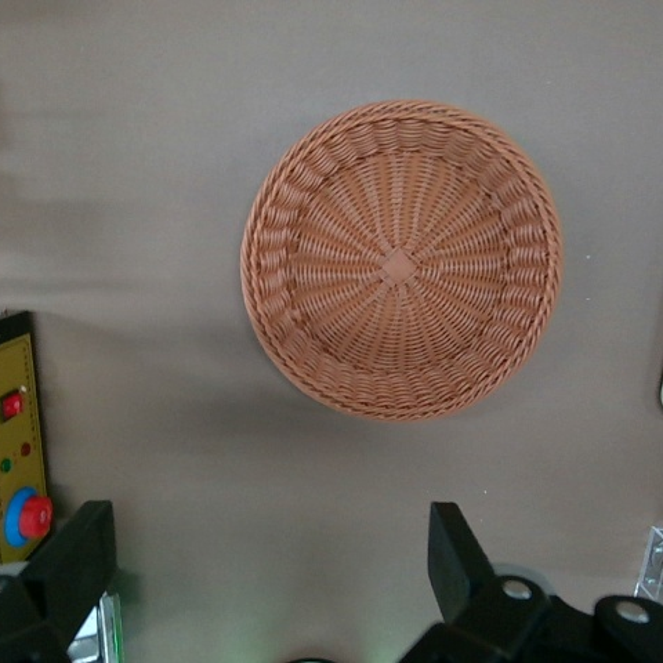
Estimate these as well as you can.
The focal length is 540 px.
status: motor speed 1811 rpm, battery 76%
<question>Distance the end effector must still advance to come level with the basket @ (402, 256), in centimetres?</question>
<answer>39.0 cm</answer>
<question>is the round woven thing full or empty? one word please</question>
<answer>empty</answer>
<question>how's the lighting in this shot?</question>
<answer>it's soft and fairly even, with some faint blurry shadows on the grey surface.</answer>
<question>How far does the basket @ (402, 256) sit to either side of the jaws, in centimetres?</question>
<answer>right by 10.1 cm</answer>
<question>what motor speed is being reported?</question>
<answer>1811 rpm</answer>
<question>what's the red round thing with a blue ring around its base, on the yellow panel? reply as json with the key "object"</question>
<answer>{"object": "red button or knob"}</answer>
